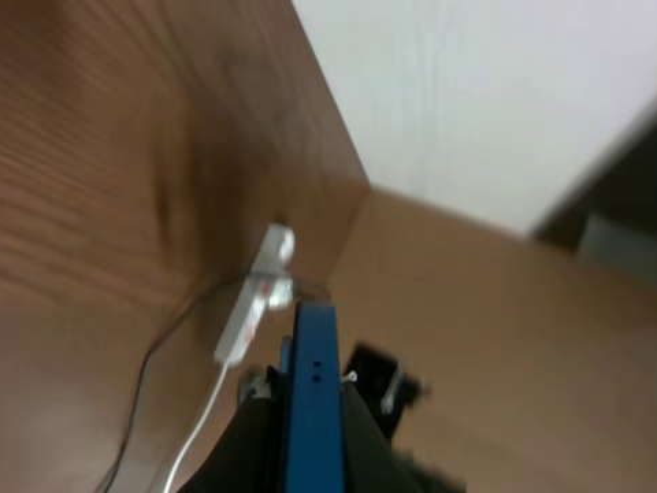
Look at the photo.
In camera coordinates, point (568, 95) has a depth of 17.2 in.
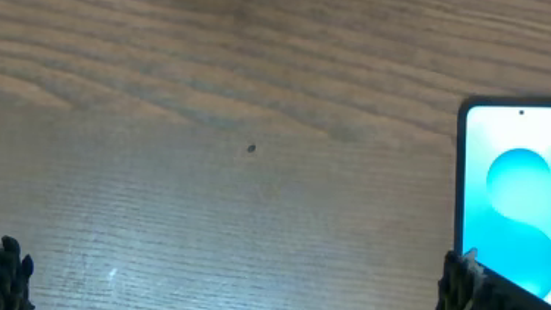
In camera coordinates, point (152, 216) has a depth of 11.5 in.
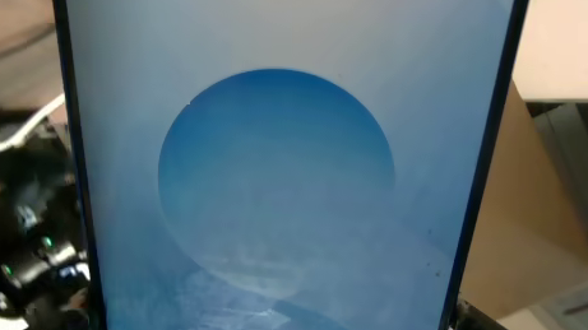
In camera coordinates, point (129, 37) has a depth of 2.8 in.
